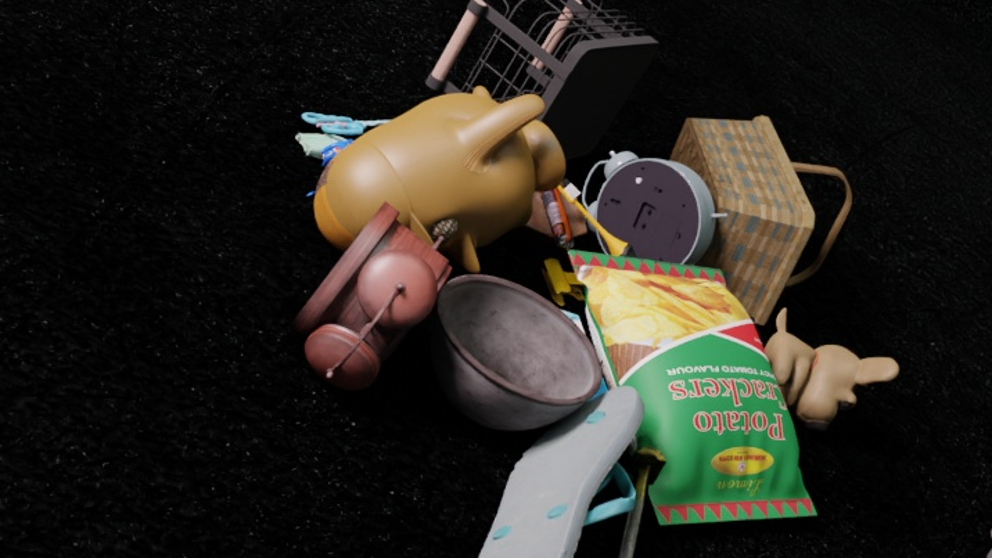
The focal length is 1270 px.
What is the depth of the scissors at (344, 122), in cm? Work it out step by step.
Edges: (301, 115), (384, 124)
Real size across the view ~ 8.3 cm
Apparent size = sqrt((384 - 301)**2 + (124 - 115)**2) = 83 px
Depth = focal length * real size / apparent size = 1270 * 8.3 / 83 = 127.0 cm
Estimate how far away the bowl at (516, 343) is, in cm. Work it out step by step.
Edges: (433, 355), (596, 355)
Real size across the view ~ 12.9 cm
Apparent size = 596 - 433 = 163 px
Depth = focal length * real size / apparent size = 1270 * 12.9 / 163 = 100.5 cm
